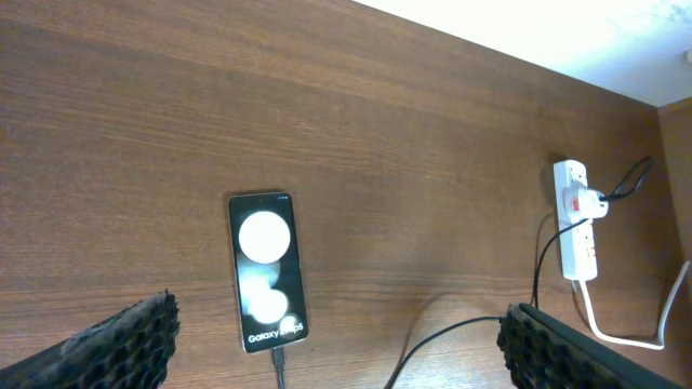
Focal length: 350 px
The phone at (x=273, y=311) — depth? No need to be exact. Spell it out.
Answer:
Thirty-eight centimetres.
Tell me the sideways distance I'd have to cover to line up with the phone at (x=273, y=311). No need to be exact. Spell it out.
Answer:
Left by eight centimetres.
